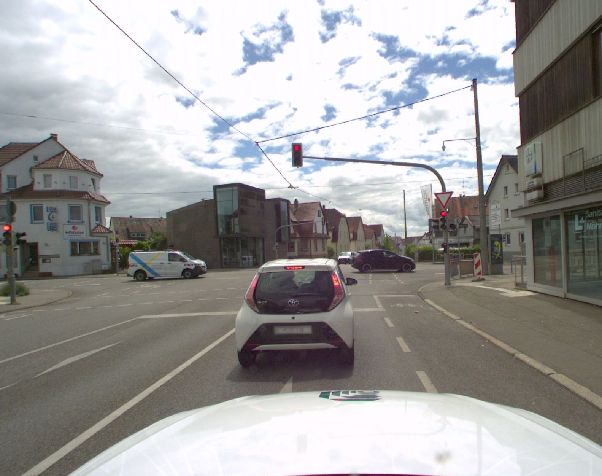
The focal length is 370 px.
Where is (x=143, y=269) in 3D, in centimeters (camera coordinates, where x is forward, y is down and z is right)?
(2626, 214, -1037)

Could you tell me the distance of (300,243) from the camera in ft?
208

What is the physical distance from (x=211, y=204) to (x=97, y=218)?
11.9 meters

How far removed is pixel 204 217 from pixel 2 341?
3871cm

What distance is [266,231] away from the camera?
4888cm

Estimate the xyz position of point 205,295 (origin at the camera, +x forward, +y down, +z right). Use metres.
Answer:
(15.39, 2.32, -3.73)

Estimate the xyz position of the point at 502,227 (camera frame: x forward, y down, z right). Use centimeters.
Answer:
(4408, -129, 2576)

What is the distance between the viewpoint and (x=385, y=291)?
553 inches

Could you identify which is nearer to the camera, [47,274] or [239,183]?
[47,274]

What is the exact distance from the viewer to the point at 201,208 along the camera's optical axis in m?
46.6

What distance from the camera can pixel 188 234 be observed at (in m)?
49.1

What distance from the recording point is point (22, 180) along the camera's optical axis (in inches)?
1535

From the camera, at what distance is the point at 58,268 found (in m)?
37.6

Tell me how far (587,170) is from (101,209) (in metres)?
43.0

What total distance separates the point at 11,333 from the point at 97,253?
32.8 m

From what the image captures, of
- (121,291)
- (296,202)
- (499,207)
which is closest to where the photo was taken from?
(121,291)

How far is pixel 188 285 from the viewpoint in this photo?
21736 millimetres

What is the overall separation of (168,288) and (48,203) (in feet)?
81.0

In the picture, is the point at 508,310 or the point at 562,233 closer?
the point at 508,310

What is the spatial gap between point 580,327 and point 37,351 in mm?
9713

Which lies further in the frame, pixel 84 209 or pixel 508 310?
pixel 84 209

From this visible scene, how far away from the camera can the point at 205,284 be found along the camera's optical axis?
22.1 metres

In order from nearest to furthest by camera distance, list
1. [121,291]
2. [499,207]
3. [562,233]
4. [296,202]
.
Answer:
[562,233] < [121,291] < [499,207] < [296,202]
